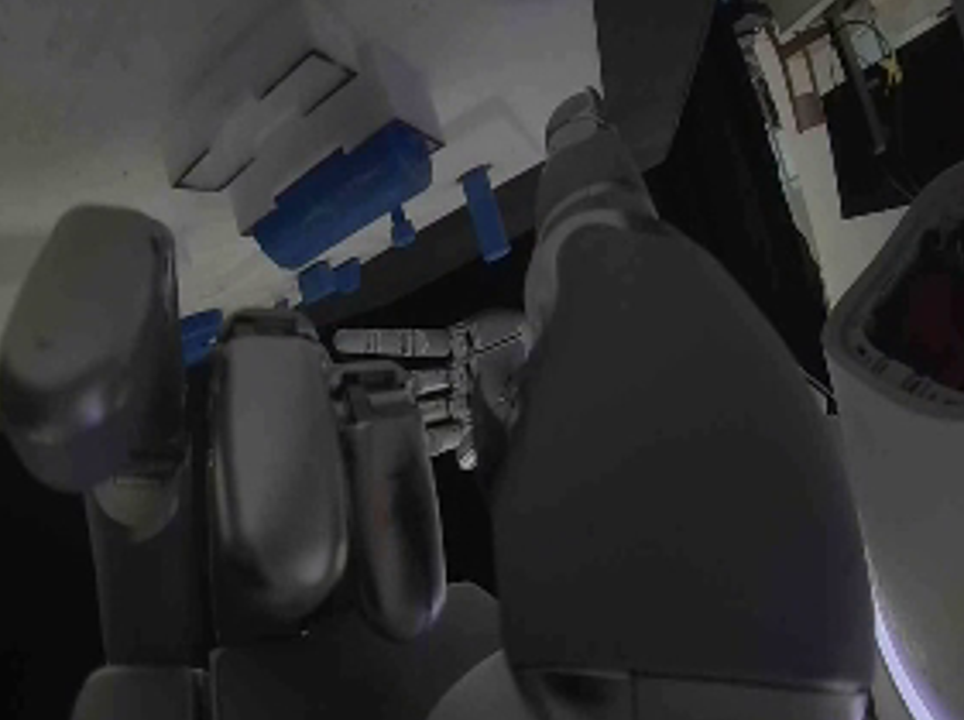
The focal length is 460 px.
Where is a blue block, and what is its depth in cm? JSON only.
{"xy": [344, 190], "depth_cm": 13.1}
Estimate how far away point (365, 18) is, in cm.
10.8
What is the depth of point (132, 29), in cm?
7.2
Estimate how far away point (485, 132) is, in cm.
21.9
